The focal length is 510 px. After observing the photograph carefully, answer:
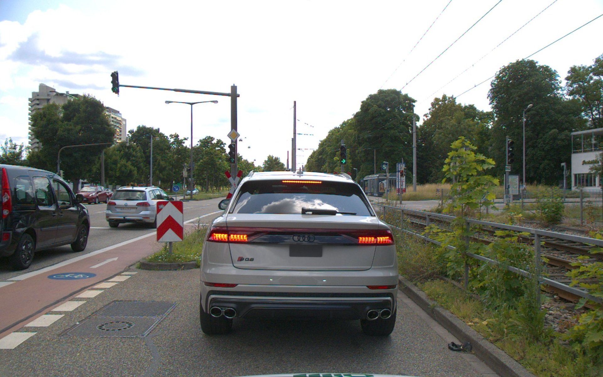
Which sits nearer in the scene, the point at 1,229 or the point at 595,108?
the point at 1,229

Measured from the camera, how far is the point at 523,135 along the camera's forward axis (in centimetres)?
6814

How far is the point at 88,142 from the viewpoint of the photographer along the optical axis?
59120mm

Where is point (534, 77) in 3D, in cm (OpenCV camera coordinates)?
(3067, -1381, 6820)

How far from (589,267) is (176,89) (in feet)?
65.9

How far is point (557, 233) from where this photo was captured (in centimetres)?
464

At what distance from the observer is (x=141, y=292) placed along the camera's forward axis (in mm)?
7063

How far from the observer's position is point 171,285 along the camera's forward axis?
774 cm

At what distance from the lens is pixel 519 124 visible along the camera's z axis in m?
69.5

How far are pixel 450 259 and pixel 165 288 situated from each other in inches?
170

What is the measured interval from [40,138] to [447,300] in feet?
199

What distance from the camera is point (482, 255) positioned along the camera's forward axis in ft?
21.8

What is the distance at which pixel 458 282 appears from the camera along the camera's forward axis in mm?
7133

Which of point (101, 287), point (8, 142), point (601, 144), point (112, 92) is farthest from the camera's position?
point (8, 142)

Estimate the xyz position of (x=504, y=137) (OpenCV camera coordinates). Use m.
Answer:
(28.12, -6.47, 72.09)

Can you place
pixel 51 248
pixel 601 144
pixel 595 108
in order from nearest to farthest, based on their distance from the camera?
pixel 51 248 → pixel 601 144 → pixel 595 108

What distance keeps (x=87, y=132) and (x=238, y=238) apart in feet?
201

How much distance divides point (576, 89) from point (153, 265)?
245 ft

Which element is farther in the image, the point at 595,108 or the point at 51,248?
the point at 595,108

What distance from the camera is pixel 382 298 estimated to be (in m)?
4.51

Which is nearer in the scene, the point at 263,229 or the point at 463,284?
the point at 263,229

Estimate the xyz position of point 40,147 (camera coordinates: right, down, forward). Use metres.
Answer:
(-29.83, -4.02, 56.76)

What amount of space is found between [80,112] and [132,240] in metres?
53.0
